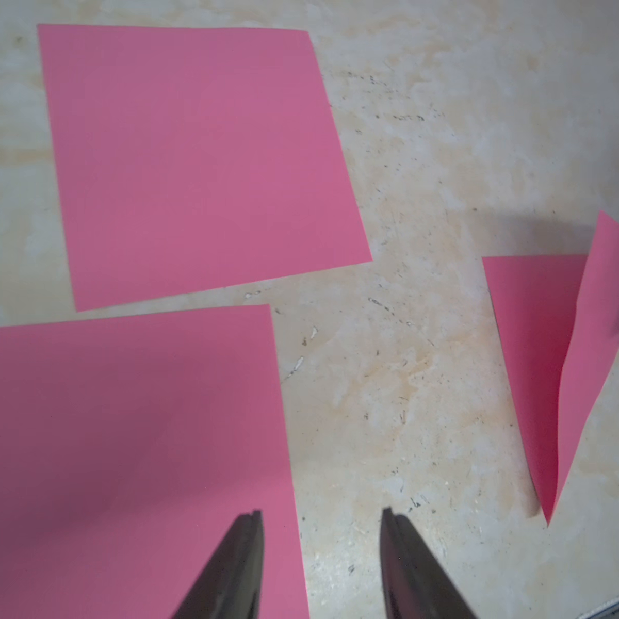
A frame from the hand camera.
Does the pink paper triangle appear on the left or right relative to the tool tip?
right
